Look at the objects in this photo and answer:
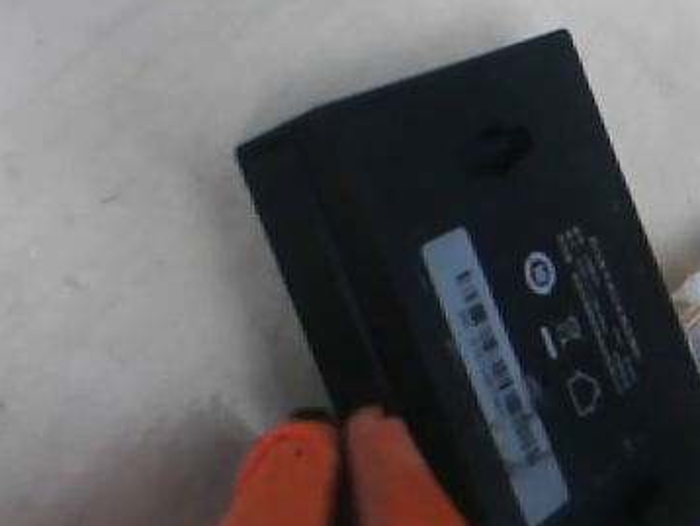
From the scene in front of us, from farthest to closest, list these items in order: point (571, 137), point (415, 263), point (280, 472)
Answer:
point (571, 137), point (415, 263), point (280, 472)

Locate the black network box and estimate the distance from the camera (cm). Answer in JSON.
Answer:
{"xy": [390, 196], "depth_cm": 11.7}

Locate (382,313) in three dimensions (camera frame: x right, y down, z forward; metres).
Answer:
(0.004, 0.006, 0.119)

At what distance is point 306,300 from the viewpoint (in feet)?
0.426

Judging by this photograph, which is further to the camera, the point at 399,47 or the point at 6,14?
the point at 399,47

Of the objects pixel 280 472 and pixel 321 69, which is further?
pixel 321 69

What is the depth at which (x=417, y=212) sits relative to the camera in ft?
0.391

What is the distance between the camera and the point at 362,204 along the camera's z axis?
115 mm

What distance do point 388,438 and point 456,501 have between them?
2.0 cm

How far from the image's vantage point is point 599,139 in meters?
0.143

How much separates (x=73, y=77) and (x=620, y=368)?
8.5 cm

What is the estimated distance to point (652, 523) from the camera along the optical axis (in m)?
0.137

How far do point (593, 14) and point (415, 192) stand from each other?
91 mm

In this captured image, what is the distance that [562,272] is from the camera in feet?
0.438

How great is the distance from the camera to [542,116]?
136mm

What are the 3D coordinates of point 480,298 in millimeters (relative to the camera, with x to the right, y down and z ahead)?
(17, 4, 123)

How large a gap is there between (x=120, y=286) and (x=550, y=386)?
0.188 ft

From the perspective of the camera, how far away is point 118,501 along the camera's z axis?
118 mm
